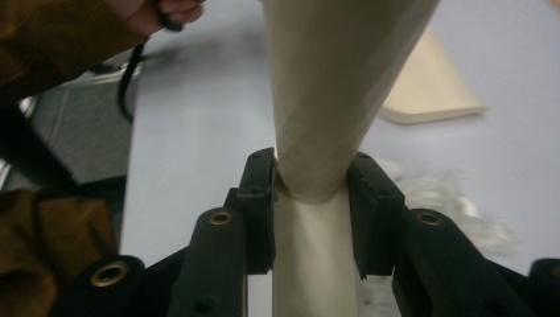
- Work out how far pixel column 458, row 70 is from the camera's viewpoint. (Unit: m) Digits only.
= 0.301
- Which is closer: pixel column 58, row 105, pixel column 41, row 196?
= pixel column 41, row 196
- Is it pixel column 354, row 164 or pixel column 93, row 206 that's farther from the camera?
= pixel column 93, row 206
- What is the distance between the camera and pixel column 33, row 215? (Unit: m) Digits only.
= 0.315
